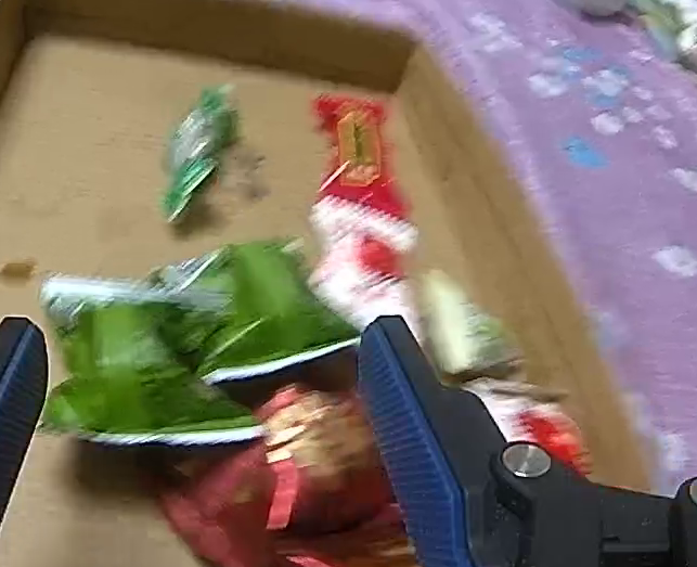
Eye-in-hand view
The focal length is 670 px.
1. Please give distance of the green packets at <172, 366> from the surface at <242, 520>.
39 mm
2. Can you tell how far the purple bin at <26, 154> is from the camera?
no purple bin in this image
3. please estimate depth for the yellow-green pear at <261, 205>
not in the image
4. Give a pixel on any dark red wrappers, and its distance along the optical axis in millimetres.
<321, 488>, 142 mm
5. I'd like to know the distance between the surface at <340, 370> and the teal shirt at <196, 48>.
no teal shirt visible
